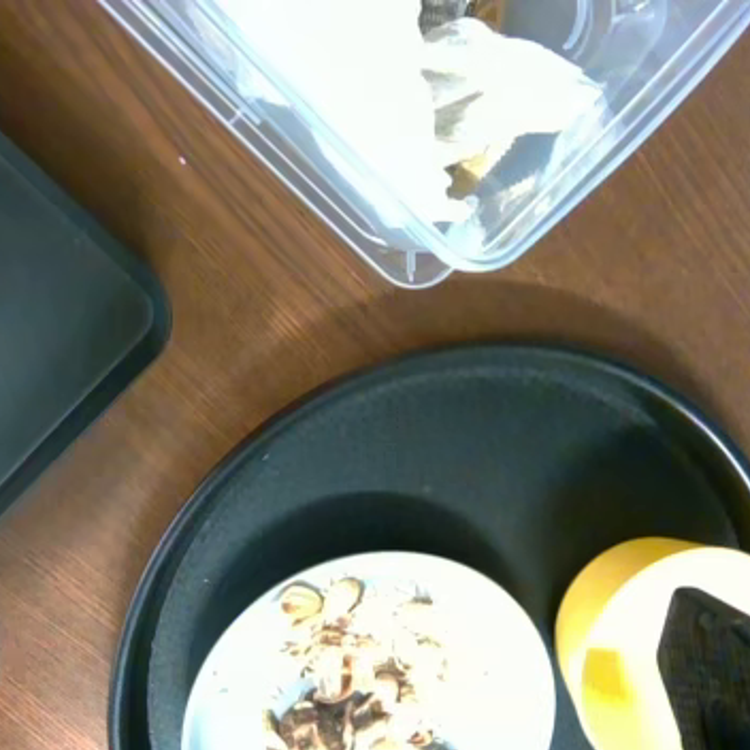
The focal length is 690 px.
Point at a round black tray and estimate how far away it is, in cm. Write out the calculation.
Position in the image: (493, 457)
Edge pixels: (131, 607), (726, 439)
Span in pixels = sqrt((726 - 131)^2 + (607 - 439)^2) = 618 px
Physical span ≈ 30.5 cm
Distance = focal length * physical span / span in pixels = 690 * 30.5 / 618 = 34.1 cm
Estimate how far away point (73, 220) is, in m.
0.296
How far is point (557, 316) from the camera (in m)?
0.347
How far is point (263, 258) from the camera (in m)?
0.317
